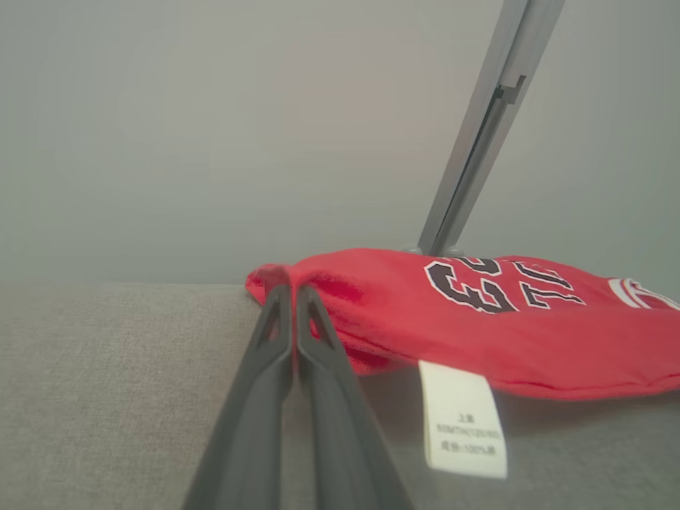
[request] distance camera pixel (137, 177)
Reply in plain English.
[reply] It's roughly 0.428 m from the lens.
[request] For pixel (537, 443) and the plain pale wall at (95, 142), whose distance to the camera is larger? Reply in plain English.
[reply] The plain pale wall at (95, 142).
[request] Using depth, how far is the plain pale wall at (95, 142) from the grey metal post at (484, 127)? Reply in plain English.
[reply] roughly 0.448 m
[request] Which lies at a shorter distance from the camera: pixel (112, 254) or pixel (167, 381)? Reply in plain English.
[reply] It looks like pixel (167, 381) is nearer.
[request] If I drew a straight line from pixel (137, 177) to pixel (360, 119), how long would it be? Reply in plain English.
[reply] 0.294 m
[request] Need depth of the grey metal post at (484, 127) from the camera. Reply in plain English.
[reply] That's 0.394 m.
